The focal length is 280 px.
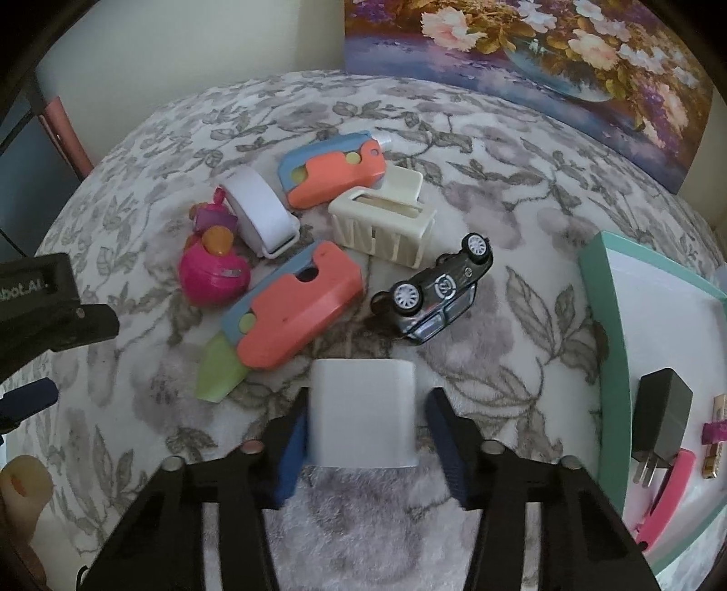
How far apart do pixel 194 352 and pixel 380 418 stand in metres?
0.110

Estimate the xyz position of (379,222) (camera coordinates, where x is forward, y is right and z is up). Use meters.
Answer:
(0.129, 0.005, 0.047)

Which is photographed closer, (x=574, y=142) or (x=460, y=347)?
(x=460, y=347)

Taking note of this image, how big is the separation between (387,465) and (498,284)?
0.112m

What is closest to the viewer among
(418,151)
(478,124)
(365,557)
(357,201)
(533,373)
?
(365,557)

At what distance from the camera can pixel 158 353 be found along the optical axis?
135mm

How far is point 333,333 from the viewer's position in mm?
137

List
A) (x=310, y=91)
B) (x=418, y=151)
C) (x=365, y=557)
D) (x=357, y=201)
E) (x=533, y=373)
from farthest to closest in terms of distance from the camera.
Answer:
(x=310, y=91) → (x=418, y=151) → (x=357, y=201) → (x=533, y=373) → (x=365, y=557)

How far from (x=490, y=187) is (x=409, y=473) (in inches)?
7.59

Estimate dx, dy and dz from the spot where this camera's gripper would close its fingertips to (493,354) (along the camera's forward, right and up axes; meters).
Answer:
(0.000, 0.061, 0.019)

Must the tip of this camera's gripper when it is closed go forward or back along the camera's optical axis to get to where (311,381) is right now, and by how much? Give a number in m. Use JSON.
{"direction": "back", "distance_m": 0.024}

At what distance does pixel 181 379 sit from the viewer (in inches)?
5.05

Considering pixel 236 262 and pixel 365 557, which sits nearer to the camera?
pixel 365 557

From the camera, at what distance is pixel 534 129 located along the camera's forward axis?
22.4 centimetres

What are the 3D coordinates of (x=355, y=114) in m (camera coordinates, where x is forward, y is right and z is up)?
(0.230, -0.013, 0.210)

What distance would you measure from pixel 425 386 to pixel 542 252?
118mm

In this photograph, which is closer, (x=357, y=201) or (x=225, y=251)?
(x=225, y=251)

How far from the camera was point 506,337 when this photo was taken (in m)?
0.133

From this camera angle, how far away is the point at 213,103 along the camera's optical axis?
30.0cm

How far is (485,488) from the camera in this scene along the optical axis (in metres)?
0.062

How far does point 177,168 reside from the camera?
21.6cm

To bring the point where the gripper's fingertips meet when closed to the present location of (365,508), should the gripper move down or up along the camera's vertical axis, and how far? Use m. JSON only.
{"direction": "down", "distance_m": 0.047}

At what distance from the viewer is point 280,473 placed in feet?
0.225

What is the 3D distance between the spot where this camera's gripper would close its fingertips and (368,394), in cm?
3.0

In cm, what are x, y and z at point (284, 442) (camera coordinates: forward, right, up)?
(8.1, -2.7, -3.9)

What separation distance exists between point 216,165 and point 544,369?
0.305m

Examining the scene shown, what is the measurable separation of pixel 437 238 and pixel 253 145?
20.3 cm
